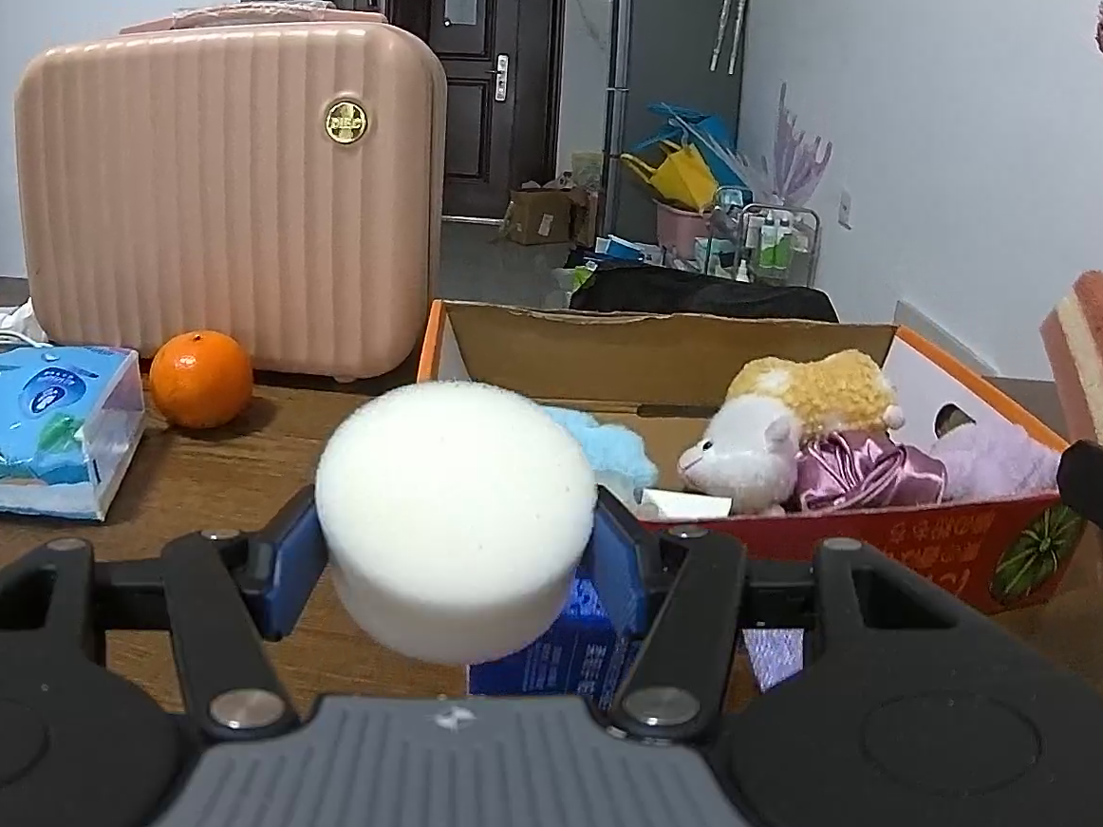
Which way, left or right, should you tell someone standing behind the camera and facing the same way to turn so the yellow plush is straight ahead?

right

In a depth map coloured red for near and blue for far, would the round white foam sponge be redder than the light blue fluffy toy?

yes

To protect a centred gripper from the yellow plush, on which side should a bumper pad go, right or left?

right

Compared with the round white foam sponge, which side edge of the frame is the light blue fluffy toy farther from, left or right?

left

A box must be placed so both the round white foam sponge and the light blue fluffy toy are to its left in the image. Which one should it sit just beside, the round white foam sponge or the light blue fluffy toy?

the light blue fluffy toy

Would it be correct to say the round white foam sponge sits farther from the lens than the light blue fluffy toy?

no

